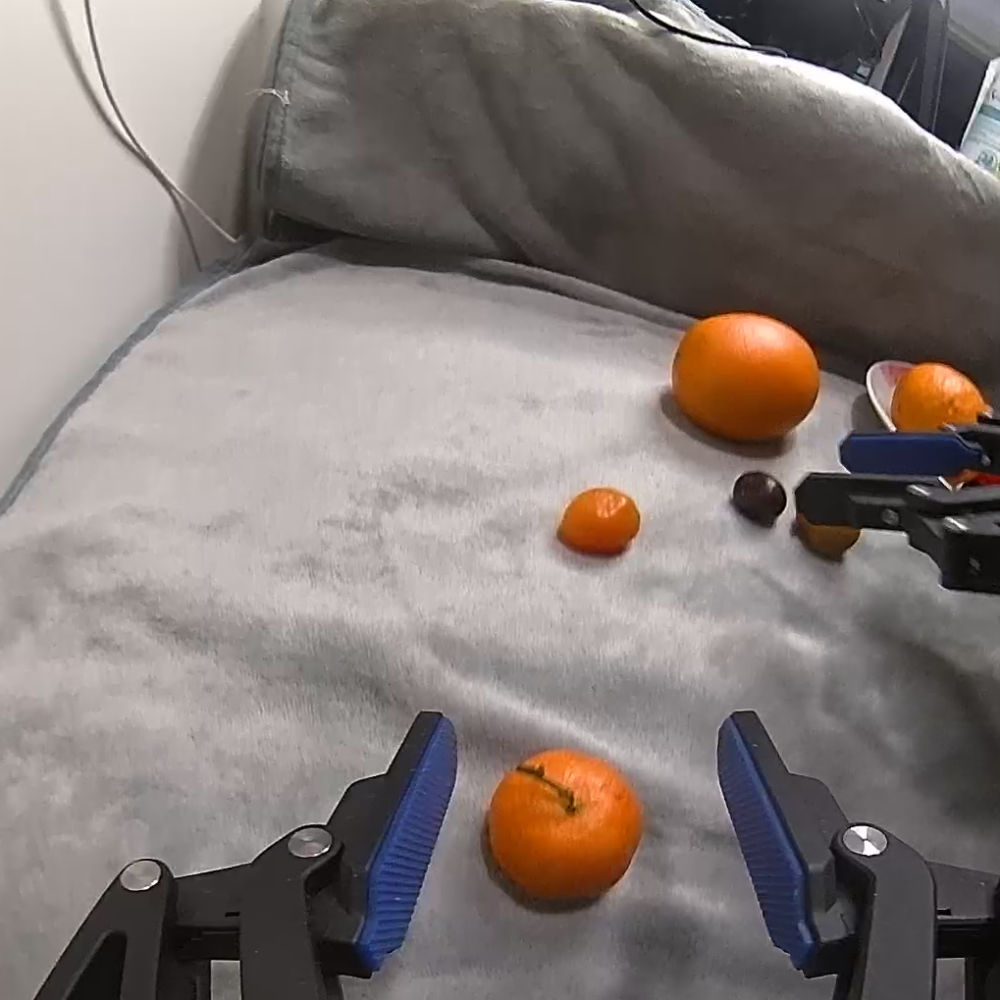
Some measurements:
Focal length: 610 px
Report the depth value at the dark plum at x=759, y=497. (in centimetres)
24.8cm.
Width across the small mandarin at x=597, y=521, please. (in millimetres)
29mm.
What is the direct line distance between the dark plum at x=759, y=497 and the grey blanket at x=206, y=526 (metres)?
0.216m.
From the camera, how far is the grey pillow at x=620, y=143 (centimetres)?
28.4cm.
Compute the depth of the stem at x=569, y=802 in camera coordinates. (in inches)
5.0in.
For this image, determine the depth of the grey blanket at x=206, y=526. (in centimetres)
17.8cm.
